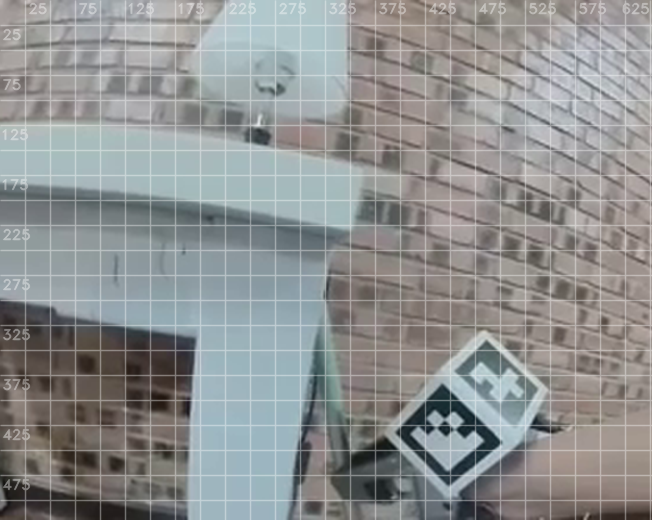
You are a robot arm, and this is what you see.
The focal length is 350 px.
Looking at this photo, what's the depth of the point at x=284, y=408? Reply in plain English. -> The distance from the camera to the point at x=284, y=408 comes out to 150 millimeters.
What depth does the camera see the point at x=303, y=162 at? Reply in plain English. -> The estimated depth of the point at x=303, y=162 from the camera is 131 millimeters.
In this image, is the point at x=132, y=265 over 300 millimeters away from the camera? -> no
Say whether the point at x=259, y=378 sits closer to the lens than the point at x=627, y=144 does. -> yes
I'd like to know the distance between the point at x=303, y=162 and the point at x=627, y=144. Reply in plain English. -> Taking depth into account, the point at x=303, y=162 and the point at x=627, y=144 are 1148 millimeters apart.
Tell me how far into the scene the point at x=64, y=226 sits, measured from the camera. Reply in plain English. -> Measured from the camera, the point at x=64, y=226 is 148 millimeters away.
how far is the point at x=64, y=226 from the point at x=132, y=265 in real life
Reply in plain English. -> Measured in 3D, the distance from the point at x=132, y=265 to the point at x=64, y=226 is 39 millimeters.
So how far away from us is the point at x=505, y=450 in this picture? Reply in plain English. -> The estimated depth of the point at x=505, y=450 from the camera is 160 millimeters.
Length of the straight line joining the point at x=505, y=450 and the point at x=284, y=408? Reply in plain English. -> The point at x=505, y=450 and the point at x=284, y=408 sit about 126 millimeters from each other.
